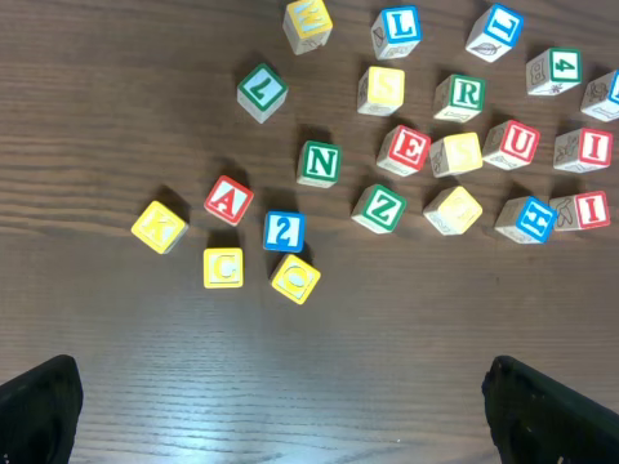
Q: How far is the green-edged cube located at column 263, row 89 displaced sideways from the gripper fingers? In cm, please.
A: left by 1.2
Q: my fingertips and the yellow-faced cube located at column 160, row 227, less than 32 centimetres apart? (yes/no)
A: yes
Q: Measured only along the gripper's pointing direction, how far away from the fingertips is the green-edged cube located at column 263, row 89? In cm, please.
A: 27.7
Q: Determine the vertical component, in the gripper camera image, of the green-edged cube located at column 263, row 89's offset from the gripper's pointing line. In cm, please.
A: up by 2.8
